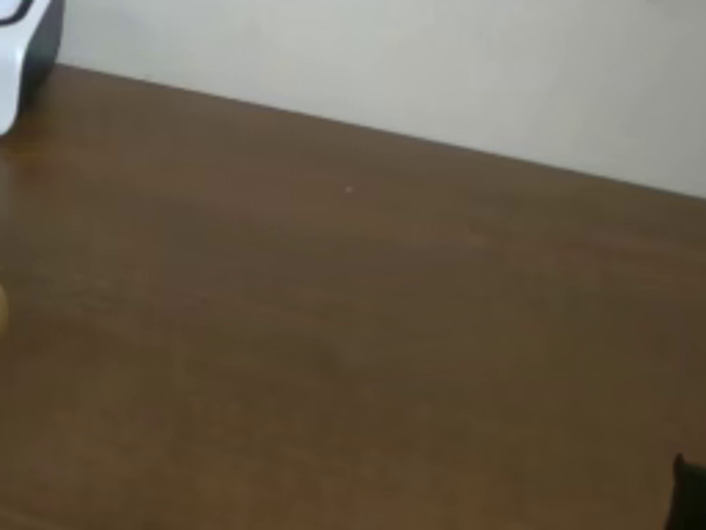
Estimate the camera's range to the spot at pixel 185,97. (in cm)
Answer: The spot at pixel 185,97 has a depth from the camera of 61.0 cm.
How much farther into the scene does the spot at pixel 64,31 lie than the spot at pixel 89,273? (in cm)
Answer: Measured from the camera, the spot at pixel 64,31 sits behind the spot at pixel 89,273 by 18.7 cm.
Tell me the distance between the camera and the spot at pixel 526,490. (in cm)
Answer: The camera sees the spot at pixel 526,490 at a depth of 36.6 cm.
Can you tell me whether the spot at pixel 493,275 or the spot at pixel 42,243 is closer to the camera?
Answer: Looking at the spot at pixel 493,275 and the spot at pixel 42,243, the camera sits closer to the spot at pixel 42,243.
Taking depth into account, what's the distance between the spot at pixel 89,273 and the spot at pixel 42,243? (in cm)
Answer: Between the spot at pixel 89,273 and the spot at pixel 42,243, the distance is 3.3 cm.
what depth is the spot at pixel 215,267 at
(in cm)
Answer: The z-distance from the camera to the spot at pixel 215,267 is 44.2 cm.
